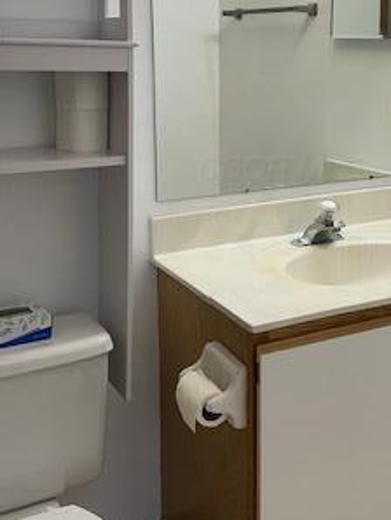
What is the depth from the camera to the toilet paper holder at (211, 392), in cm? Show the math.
Edges: (211, 342), (211, 428)
True span parallel to the image plane ≈ 18.0 cm
Apparent span = 428 - 342 = 86 px
Focal length ≈ 780 px
Distance = focal length · true span / apparent span = 780 · 18.0 / 86 = 163.3 cm
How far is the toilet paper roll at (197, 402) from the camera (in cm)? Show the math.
Edges: (193, 366), (193, 432)
True span parallel to the image plane ≈ 14.1 cm
Apparent span = 432 - 366 = 66 px
Distance = focal length · true span / apparent span = 780 · 14.1 / 66 = 166.6 cm
